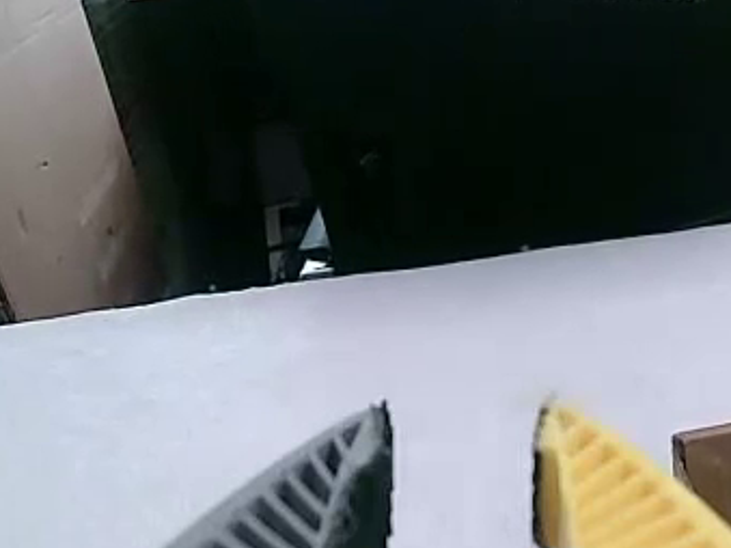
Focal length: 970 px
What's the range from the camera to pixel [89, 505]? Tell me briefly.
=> Approximately 374 mm.
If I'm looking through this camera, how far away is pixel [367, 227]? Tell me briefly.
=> I'd estimate 703 mm.
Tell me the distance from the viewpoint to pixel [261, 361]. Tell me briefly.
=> Estimated at 440 mm.
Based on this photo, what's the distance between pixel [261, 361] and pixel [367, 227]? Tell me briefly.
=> ~277 mm
